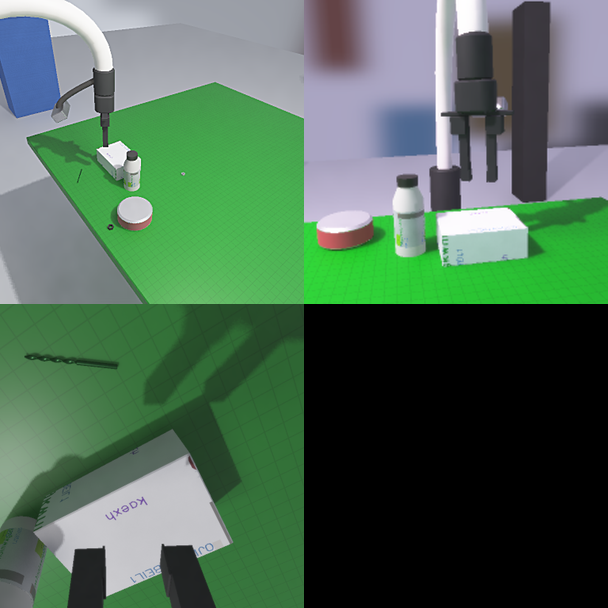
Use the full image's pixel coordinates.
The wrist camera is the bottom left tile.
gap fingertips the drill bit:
12.5 centimetres
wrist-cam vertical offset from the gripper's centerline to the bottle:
4.9 centimetres down
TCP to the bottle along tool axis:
2.3 centimetres
